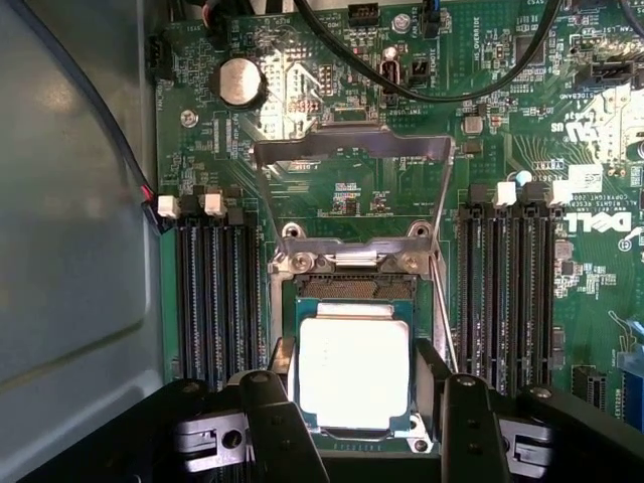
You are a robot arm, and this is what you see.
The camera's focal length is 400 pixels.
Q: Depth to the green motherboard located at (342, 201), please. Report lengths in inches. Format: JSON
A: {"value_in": 6.8}
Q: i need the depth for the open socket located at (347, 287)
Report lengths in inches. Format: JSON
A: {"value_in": 6.6}
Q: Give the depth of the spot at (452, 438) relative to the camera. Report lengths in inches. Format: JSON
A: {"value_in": 3.1}
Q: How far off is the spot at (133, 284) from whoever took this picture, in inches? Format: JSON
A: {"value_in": 6.6}
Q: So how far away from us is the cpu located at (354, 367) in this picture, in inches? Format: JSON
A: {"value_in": 5.7}
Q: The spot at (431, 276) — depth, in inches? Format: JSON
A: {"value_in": 6.6}
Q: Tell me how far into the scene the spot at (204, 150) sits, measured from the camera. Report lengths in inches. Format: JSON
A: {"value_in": 7.0}
